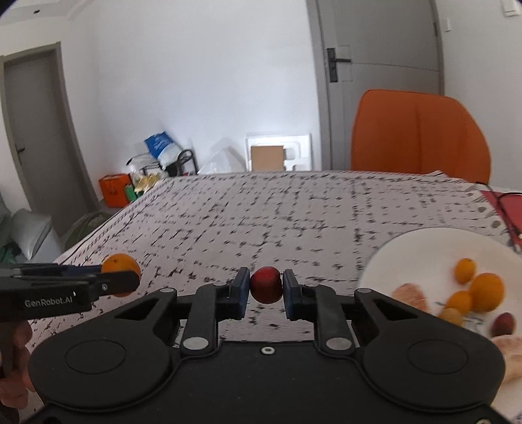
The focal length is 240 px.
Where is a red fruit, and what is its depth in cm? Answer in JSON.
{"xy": [265, 281], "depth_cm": 11.9}
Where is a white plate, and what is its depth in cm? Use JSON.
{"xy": [424, 256], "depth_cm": 20.2}
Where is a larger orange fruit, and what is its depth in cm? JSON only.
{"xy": [118, 262], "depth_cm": 18.4}
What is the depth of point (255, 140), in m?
1.699
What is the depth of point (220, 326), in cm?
19.8
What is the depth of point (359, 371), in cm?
4.5
